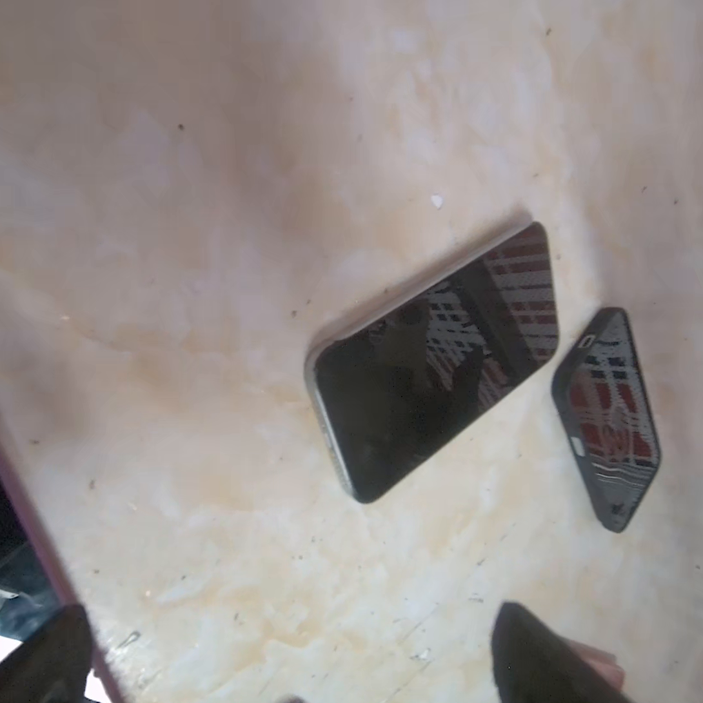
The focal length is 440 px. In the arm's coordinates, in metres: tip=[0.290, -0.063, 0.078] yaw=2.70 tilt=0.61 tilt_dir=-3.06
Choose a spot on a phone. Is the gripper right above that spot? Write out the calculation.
Phone: pixel (404, 380)
Spot straight below the gripper: (182, 505)
Gap right in the image ≈ 0.095 m
Gap up in the image ≈ 0.035 m
Image right, in the arm's axes = (cos(yaw), sin(yaw)) = (cos(2.70), sin(2.70)) = (-0.904, 0.427)
Image up, in the arm's axes = (-sin(yaw), cos(yaw)) = (-0.427, -0.904)
Move = gap right · image right + gap up · image up = 0.095 · (-0.904, 0.427) + 0.035 · (-0.427, -0.904) = (-0.101, 0.009) m
Goal = tip + move = (0.290, -0.063) + (-0.101, 0.009) = (0.189, -0.054) m
Distance to move = √((-0.101)² + 0.009²) = 0.101 m
Lined up (within 0.02 m)? 0.101 ≥ 0.02, so no
